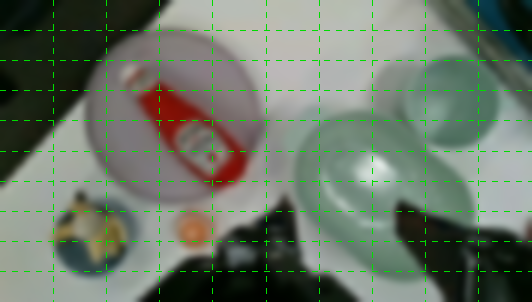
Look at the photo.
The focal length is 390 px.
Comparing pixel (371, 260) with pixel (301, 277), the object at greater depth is pixel (371, 260).
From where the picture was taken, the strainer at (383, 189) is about 565 mm away.
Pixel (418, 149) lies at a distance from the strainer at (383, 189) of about 78 mm.
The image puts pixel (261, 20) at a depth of 592 mm.
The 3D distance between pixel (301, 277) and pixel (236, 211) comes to 504 mm.
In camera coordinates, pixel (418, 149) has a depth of 530 mm.
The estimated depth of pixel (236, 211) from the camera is 587 mm.
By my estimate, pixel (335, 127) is 545 mm from the camera.
